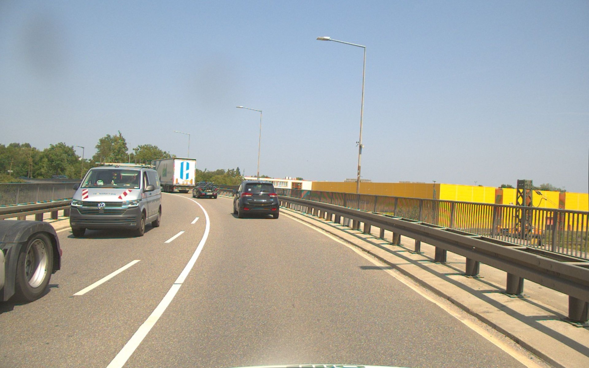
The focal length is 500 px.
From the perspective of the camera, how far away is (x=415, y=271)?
812cm

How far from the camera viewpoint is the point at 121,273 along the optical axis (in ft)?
26.3

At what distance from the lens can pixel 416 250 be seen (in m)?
10.3

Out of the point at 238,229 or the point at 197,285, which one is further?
the point at 238,229

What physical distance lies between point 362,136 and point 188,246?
1626 cm

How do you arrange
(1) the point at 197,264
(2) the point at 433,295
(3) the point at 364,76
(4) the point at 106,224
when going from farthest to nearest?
(3) the point at 364,76 → (4) the point at 106,224 → (1) the point at 197,264 → (2) the point at 433,295

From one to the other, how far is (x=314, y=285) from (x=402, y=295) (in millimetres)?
1285

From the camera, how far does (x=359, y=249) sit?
11317 mm

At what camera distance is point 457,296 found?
6.41m

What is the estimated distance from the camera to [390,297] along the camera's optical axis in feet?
21.8

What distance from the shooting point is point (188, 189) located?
5797 centimetres

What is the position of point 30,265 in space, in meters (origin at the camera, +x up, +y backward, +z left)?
(-0.97, -5.96, 3.24)

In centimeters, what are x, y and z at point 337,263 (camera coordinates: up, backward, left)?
(-148, -936, -73)

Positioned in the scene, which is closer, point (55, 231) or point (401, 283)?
point (55, 231)

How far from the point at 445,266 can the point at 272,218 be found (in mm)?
13332

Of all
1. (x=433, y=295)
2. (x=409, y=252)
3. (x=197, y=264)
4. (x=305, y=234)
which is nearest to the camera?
(x=433, y=295)

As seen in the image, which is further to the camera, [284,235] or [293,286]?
[284,235]

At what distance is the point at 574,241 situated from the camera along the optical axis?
9.60 m

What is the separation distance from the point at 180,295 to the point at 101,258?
401 centimetres

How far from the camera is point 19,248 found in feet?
18.9

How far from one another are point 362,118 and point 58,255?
20651mm

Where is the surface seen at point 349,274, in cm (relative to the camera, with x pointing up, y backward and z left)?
(-147, -818, -83)

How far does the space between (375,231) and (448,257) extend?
5495mm
